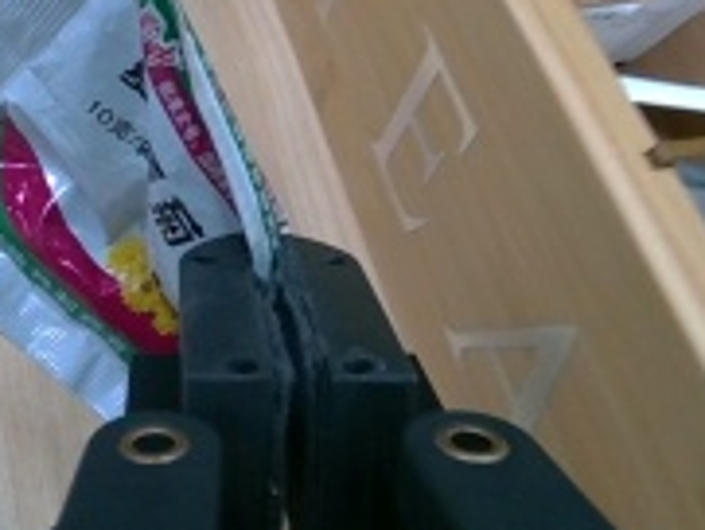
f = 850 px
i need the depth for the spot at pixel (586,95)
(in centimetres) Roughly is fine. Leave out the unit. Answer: 14
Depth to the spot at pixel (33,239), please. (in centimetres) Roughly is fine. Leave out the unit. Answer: 12
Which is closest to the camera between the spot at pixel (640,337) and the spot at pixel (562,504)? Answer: spot at pixel (562,504)
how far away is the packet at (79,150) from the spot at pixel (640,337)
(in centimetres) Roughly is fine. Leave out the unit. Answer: 8
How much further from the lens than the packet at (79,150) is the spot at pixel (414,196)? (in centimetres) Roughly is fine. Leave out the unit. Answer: 7
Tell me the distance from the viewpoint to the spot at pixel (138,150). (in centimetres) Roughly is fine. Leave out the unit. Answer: 12
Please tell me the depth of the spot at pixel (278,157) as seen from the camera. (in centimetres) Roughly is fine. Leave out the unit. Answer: 21
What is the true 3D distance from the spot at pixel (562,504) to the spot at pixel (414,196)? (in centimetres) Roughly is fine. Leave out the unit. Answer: 12
